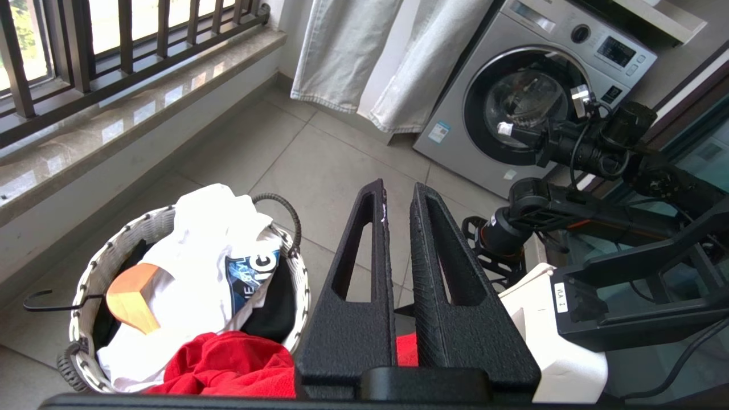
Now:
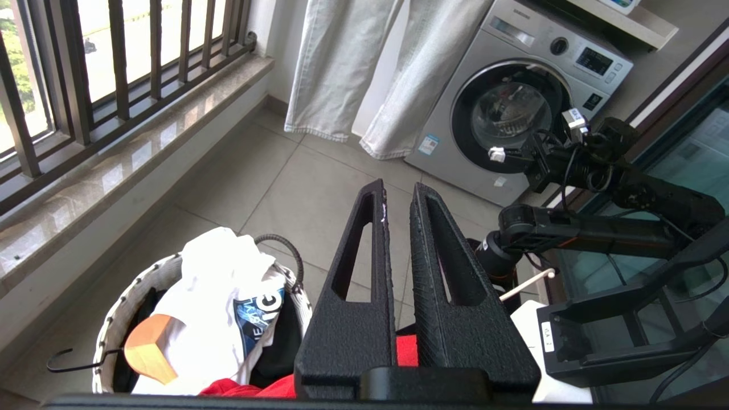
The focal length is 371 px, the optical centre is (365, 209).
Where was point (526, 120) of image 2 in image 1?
[541, 113]
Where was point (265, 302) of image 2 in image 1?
[259, 262]
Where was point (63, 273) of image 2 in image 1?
[53, 224]
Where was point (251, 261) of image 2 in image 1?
[247, 220]
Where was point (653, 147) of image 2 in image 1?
[672, 145]
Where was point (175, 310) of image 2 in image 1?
[164, 261]
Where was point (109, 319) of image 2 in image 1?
[93, 263]
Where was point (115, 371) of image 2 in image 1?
[97, 318]
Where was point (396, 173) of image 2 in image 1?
[403, 159]
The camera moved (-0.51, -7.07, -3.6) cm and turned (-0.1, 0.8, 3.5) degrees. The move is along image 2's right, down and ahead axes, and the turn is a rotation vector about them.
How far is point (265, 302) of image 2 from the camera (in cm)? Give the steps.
Same point in image 1: (259, 262)
Lens distortion: small
With the camera's turn undone = (259, 262) rotated by (0.1, -0.8, -3.5) degrees = (257, 268)
Parallax in y = 268 − 302 = -34 px
Pixels from centre = 268 − 209 = 59 px
Depth = (focal length × move down − pixels from centre × move ahead) / parallax = (371 × (-7.07) − 59 × (-3.6)) / (-34) = (-2622.97 − (-212.4)) / (-34) = -2410.57 / (-34) = 70.9 cm
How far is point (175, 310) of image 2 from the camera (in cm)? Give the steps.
Same point in image 1: (164, 261)
Lens distortion: small
With the camera's turn undone = (164, 261) rotated by (0.1, -0.8, -3.5) degrees = (161, 273)
Parallax in y = 273 − 310 = -37 px
Pixels from centre = 273 − 209 = 64 px
Depth = (focal length × move down − pixels from centre × move ahead) / parallax = (371 × (-7.07) − 64 × (-3.6)) / (-37) = (-2622.97 − (-230.4)) / (-37) = -2392.57 / (-37) = 64.7 cm
